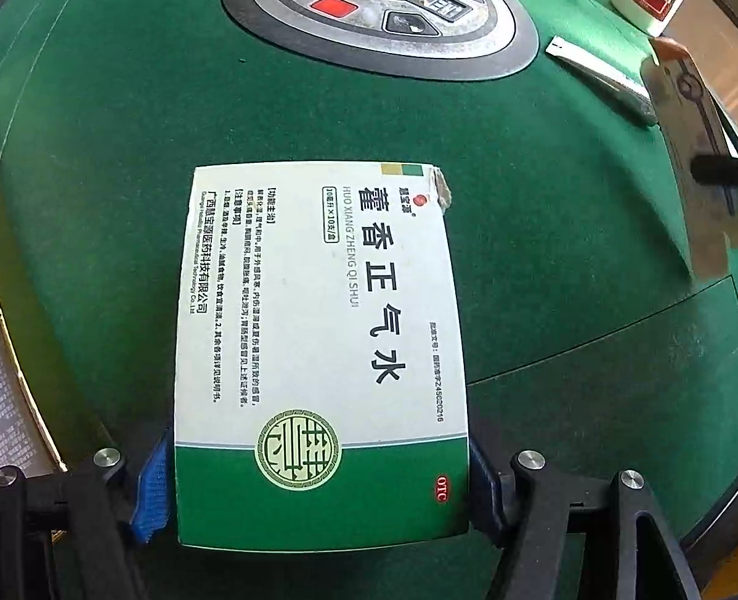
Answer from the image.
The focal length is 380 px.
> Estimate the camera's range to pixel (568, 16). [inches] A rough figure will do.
Roughly 9 inches.
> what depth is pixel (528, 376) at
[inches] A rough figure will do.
Pixel (528, 376) sits about 5 inches away.
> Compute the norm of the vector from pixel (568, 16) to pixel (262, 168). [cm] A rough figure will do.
That's roughly 34 centimetres.
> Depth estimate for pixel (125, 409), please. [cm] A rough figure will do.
Estimated at 11 centimetres.
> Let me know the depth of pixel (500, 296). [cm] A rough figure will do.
I'd say 15 centimetres.
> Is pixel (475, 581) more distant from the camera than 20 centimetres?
No.
